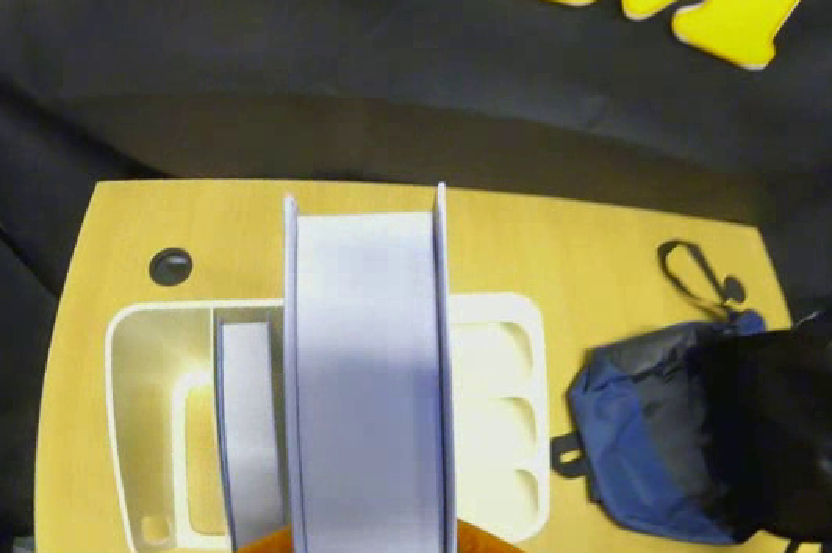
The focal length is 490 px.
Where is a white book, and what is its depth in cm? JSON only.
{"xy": [363, 258], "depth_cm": 11.9}
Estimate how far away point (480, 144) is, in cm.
55.5
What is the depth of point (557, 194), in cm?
66.2
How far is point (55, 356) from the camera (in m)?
0.466
